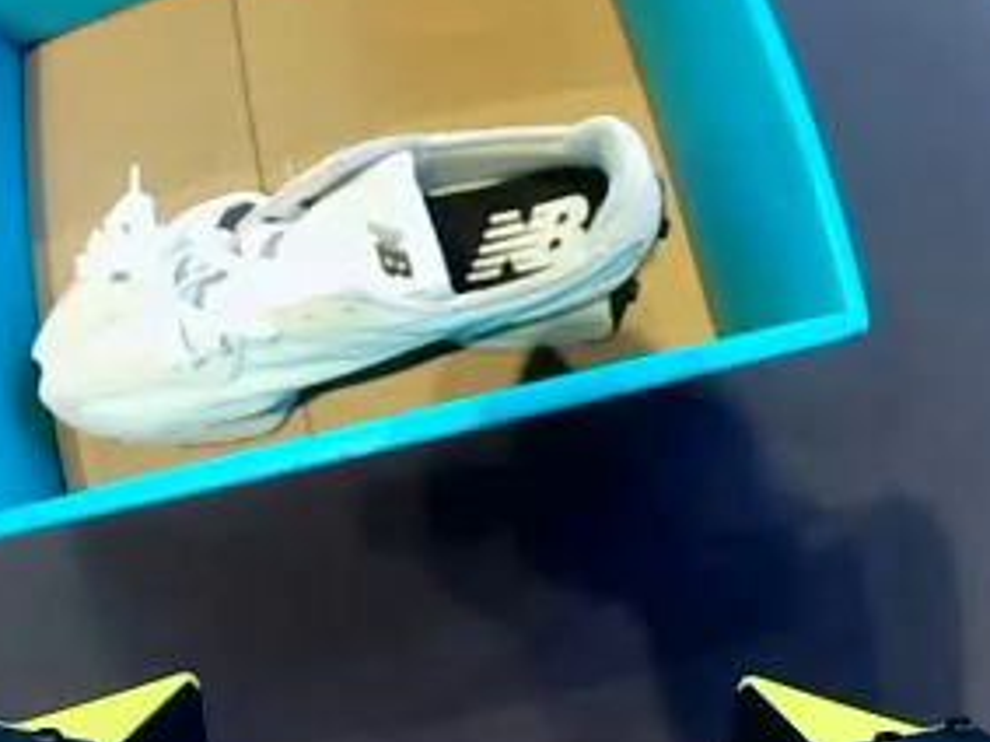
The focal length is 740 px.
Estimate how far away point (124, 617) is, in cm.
36.2
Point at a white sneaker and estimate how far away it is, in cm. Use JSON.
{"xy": [411, 246], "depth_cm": 25.2}
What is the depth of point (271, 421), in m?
0.332
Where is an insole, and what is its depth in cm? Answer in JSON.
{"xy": [505, 229], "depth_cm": 31.8}
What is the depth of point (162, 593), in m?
0.362
